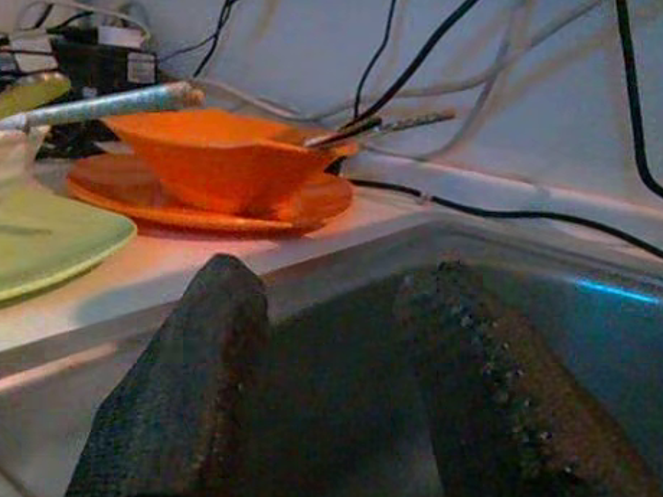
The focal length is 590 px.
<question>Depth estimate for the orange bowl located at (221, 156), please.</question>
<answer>about 14.2 inches</answer>
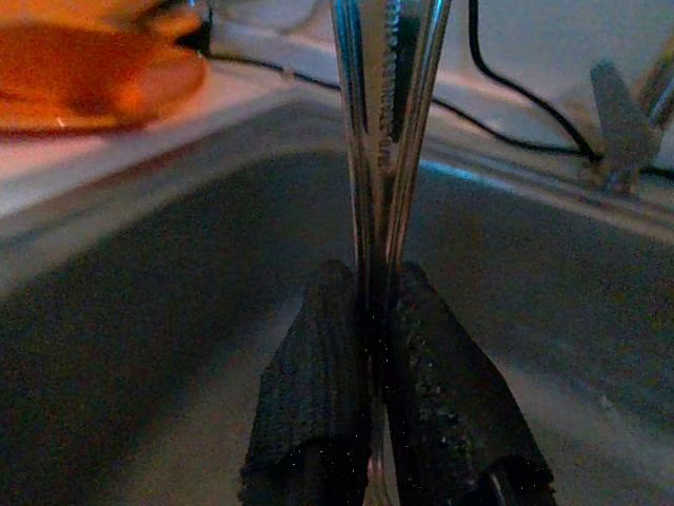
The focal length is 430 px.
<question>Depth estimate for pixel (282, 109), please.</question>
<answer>about 13.6 inches</answer>
